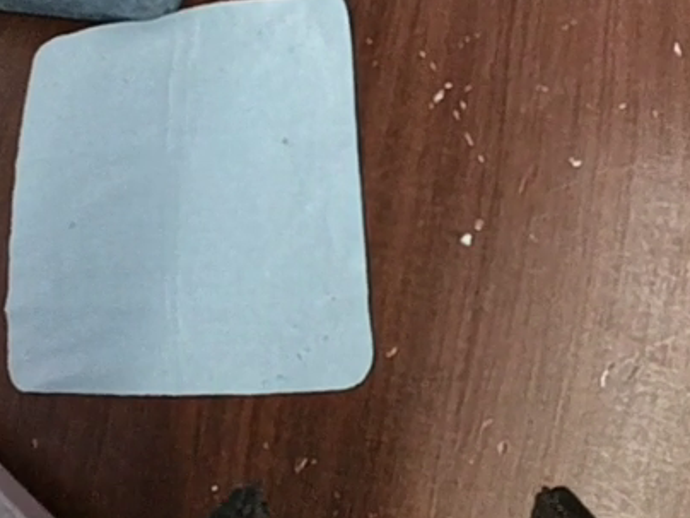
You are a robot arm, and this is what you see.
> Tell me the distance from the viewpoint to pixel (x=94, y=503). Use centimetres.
17.5 cm.
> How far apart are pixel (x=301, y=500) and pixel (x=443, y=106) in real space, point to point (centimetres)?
13.3 cm.
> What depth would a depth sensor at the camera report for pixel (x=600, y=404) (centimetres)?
16.0 cm.
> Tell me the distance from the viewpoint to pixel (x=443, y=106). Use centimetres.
18.2 cm.
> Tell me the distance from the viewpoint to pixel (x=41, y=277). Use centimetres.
19.1 cm.
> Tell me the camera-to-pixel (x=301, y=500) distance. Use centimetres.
16.7 cm.
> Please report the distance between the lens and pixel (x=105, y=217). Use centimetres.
19.1 cm.
